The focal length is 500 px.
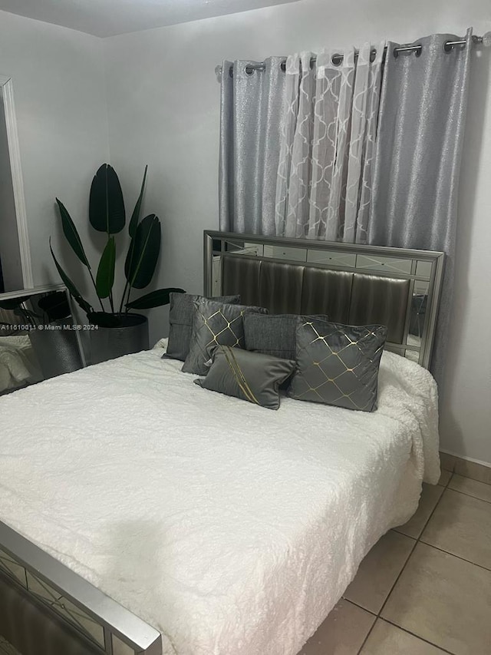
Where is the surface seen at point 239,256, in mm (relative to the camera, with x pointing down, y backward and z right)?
(-435, -3070, -35)

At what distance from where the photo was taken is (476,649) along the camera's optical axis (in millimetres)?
1757

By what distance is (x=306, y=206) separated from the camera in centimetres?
284

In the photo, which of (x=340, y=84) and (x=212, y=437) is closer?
(x=212, y=437)

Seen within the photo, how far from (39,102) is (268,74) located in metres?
1.55

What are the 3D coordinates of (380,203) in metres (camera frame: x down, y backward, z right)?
(-0.65, -2.60, 0.70)

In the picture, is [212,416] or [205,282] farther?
[205,282]

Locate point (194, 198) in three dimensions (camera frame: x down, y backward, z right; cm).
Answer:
(-88, -339, -35)

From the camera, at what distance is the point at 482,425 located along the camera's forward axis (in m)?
2.66

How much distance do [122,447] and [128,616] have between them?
0.92 m

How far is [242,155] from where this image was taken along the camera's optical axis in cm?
298

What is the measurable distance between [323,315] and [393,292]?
375 mm

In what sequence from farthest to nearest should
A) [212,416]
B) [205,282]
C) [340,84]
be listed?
[205,282]
[340,84]
[212,416]

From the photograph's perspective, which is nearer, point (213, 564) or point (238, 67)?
point (213, 564)

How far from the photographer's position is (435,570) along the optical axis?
2.11 metres

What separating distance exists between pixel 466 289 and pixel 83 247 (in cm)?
263

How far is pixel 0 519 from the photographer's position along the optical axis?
152 centimetres

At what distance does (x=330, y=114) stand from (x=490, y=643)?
96.8 inches

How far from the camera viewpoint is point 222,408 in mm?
2260

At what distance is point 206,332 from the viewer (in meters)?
2.62

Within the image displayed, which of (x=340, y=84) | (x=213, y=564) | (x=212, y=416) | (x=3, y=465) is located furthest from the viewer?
(x=340, y=84)

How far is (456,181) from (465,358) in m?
0.91

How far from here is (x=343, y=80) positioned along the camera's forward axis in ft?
8.32
